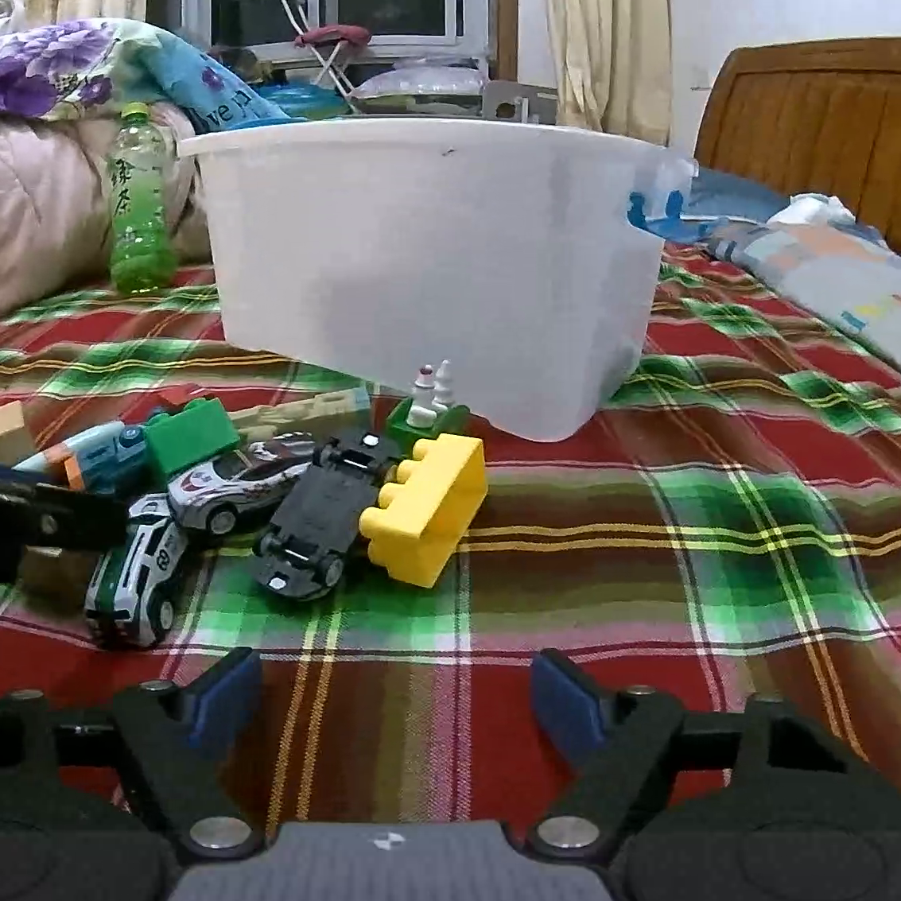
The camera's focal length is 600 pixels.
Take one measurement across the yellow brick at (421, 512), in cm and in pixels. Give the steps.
Real size: about 5.2 cm
Edges: (385, 569), (470, 436)
Apparent size = sqrt((470 - 385)^2 + (569 - 436)^2) = 158 px
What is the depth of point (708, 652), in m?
0.16
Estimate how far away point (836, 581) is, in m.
0.18
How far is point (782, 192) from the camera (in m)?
0.94
